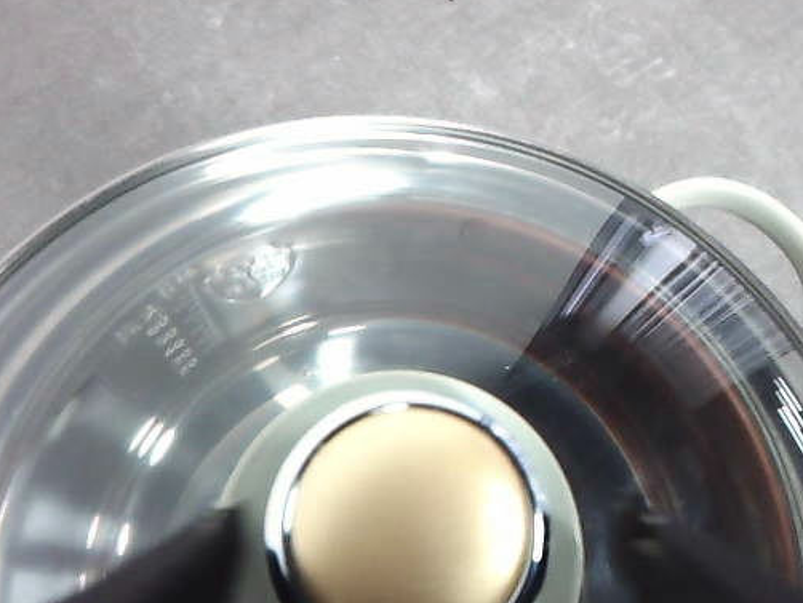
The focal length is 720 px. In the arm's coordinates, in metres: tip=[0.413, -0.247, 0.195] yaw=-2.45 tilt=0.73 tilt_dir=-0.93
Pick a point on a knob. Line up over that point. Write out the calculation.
Knob: at (407, 528)
Going straight down, the gripper lands at: (430, 523)
Gap right in the picture ≈ -0.004 m
Gap up in the picture ≈ -0.002 m
Picture right, in the arm's axes = (cos(yaw), sin(yaw)) = (cos(-2.45), sin(-2.45)) = (-0.770, -0.638)
Picture up, in the arm's axes = (-sin(yaw), cos(yaw)) = (0.638, -0.770)
Move = gap right × picture right + gap up × picture up = -0.004 × (-0.770, -0.638) + (-0.002) × (0.638, -0.770) = (0.002, 0.004) m
New position = tip + move = (0.413, -0.247) + (0.002, 0.004) = (0.415, -0.243) m
Distance to move = √(0.002² + 0.004²) = 0.004 m
Already lined up (within 0.02 m)? 0.004 < 0.02, so yes
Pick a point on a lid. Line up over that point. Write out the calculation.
Lid: at (386, 280)
Going straight down, the gripper lands at: (430, 523)
Gap right in the picture ≈ -0.011 m
Gap up in the picture ≈ 0.084 m
Picture right, in the arm's axes = (cos(yaw), sin(yaw)) = (cos(-2.45), sin(-2.45)) = (-0.770, -0.638)
Picture up, in the arm's axes = (-sin(yaw), cos(yaw)) = (0.638, -0.770)
Move = gap right × picture right + gap up × picture up = -0.011 × (-0.770, -0.638) + 0.084 × (0.638, -0.770) = (0.062, -0.058) m
New position = tip + move = (0.413, -0.247) + (0.062, -0.058) = (0.475, -0.305) m
Distance to move = √(0.062² + (-0.058)²) = 0.085 m
Already lined up (within 0.02 m)? 0.085 ≥ 0.02, so no
